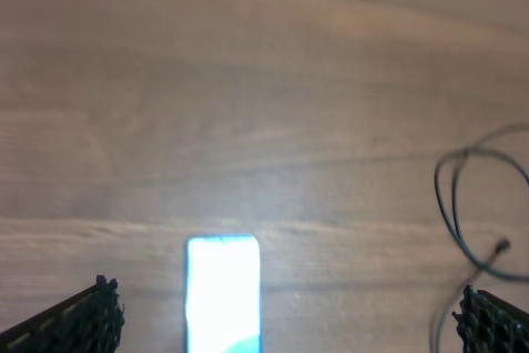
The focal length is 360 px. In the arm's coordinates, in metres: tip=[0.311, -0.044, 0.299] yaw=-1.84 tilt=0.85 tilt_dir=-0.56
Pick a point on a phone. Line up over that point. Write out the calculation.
Phone: at (222, 302)
Spot straight below the gripper: (199, 303)
Error right in the picture ≈ 0.022 m
Error up in the picture ≈ 0.002 m
Picture right, in the arm's axes = (cos(yaw), sin(yaw)) = (cos(-1.84), sin(-1.84)) = (-0.266, -0.964)
Picture up, in the arm's axes = (-sin(yaw), cos(yaw)) = (0.964, -0.266)
Move = error right * picture right + error up * picture up = 0.022 * (-0.266, -0.964) + 0.002 * (0.964, -0.266) = (-0.004, -0.022) m
New position = tip + move = (0.311, -0.044) + (-0.004, -0.022) = (0.307, -0.066) m
Distance to move = sqrt((-0.004)^2 + (-0.022)^2) = 0.022 m
Lined up before the move (within 0.02 m)? 0.022 >= 0.02, so no
